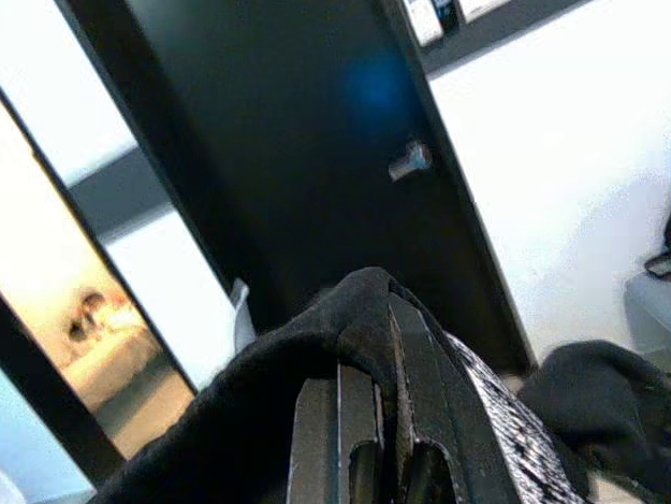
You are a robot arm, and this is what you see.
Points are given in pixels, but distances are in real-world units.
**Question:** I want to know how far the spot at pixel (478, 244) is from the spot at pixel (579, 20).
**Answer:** 21.0in

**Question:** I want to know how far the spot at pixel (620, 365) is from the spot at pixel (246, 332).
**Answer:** 35.5in

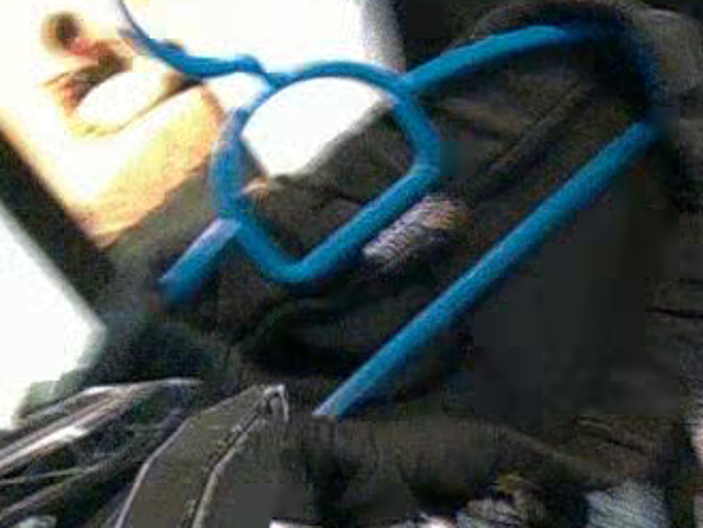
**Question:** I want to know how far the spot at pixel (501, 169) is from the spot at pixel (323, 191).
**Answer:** 2.7in

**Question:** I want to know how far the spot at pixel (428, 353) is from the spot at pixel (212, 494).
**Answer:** 9.5in

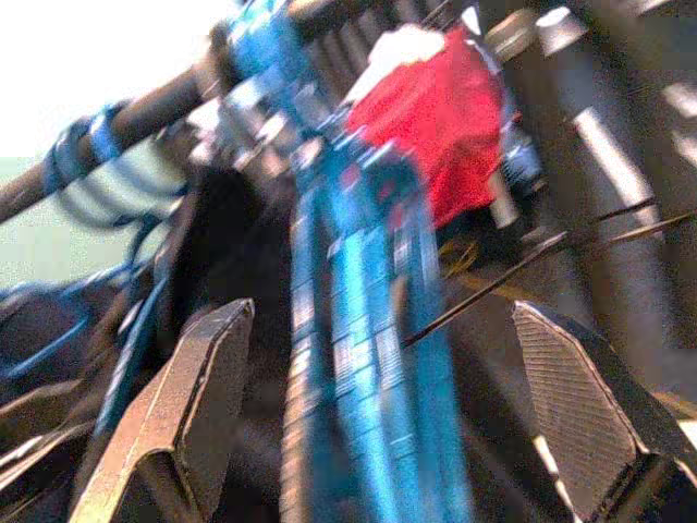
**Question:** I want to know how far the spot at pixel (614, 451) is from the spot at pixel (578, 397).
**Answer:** 0.5in

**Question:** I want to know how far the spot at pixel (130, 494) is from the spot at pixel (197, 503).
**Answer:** 0.6in

